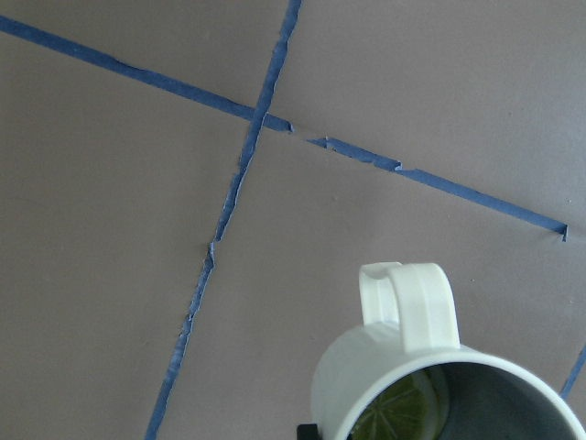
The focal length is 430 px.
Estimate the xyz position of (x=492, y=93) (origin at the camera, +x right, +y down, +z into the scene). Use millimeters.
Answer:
(166, -107, 356)

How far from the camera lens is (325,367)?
205 millimetres

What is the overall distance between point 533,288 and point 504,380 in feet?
0.87

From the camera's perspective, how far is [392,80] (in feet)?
1.11

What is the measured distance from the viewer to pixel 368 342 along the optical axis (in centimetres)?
18.1

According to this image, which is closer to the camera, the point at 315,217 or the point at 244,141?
the point at 244,141

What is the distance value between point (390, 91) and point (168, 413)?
1.076 ft

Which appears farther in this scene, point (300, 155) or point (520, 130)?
point (520, 130)

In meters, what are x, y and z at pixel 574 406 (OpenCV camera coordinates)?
(0.300, 0.196, 0.451)

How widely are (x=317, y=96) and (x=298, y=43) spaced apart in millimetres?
41

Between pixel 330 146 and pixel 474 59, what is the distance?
13.9 centimetres

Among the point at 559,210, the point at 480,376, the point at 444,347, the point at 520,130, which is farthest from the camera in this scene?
the point at 559,210

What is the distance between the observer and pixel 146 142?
0.32 m

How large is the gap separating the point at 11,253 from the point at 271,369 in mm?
226

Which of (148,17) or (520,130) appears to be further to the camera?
(520,130)

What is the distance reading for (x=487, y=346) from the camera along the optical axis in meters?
0.41

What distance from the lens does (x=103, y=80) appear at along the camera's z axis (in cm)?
30.0

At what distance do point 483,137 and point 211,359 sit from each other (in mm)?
299

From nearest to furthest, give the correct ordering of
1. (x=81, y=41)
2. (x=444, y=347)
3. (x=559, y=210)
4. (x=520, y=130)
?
(x=444, y=347), (x=81, y=41), (x=520, y=130), (x=559, y=210)

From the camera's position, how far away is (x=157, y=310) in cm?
34.5

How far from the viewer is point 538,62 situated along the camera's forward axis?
35.7 cm

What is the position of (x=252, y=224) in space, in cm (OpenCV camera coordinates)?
(-3.3, 0.1, 34.3)

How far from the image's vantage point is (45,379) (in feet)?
1.12
